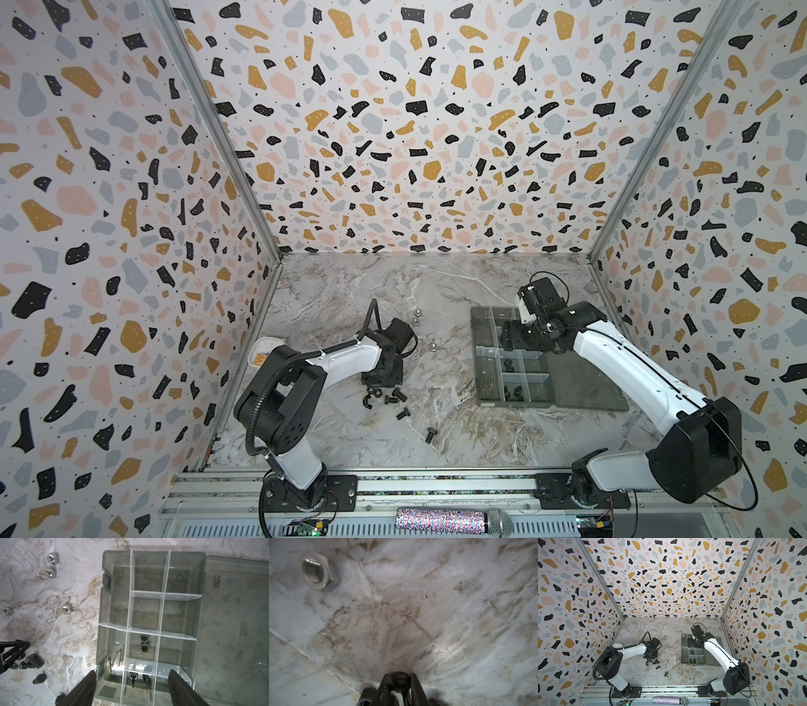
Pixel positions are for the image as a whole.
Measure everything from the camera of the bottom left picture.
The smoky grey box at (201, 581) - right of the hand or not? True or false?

True.

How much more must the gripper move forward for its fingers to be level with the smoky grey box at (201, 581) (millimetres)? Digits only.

131

